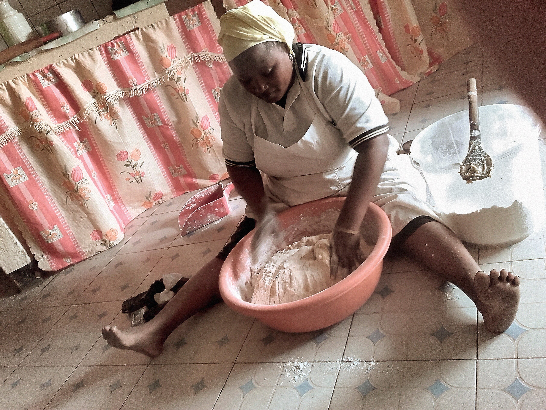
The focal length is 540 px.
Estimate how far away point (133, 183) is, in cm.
268.7
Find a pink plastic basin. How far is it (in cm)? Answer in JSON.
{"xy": [324, 299], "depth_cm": 132.9}
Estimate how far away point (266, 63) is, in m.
1.363
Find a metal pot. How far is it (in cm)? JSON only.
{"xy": [63, 23], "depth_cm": 242.5}
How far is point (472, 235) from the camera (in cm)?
152.0
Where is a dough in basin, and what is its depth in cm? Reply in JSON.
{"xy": [299, 272], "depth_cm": 151.3}
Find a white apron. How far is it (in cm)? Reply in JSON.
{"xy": [332, 170], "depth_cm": 161.6}
